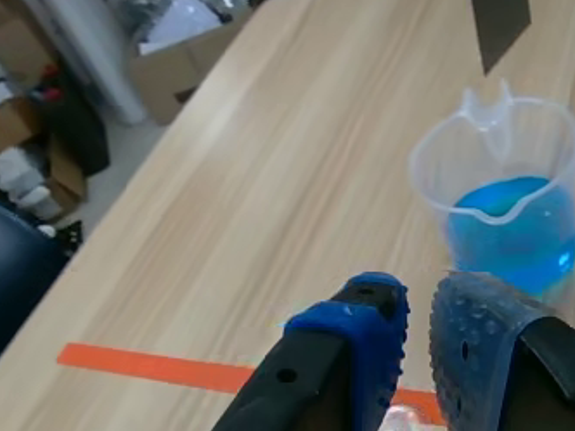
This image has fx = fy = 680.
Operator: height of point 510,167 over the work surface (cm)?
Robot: 4.4 centimeters
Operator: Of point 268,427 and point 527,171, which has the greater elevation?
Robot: point 268,427
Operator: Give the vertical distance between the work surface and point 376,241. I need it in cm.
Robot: 0.0 centimeters
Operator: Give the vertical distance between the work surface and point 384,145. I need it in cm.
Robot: 0.0 centimeters
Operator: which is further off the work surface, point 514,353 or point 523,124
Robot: point 514,353
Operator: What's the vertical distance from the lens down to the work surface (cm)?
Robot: 31.8 centimeters
